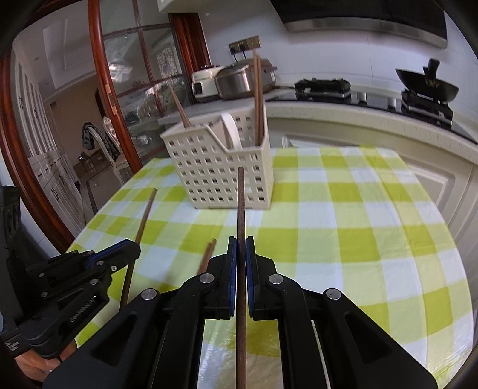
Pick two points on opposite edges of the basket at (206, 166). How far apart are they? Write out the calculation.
Real span ≈ 16.2 cm
Edges: (211, 113), (224, 208)
Apparent span = √((224 − 211)² + (208 − 113)²) = 96 px
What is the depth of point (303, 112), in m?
0.472
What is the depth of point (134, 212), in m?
0.370
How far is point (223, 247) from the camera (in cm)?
24.9
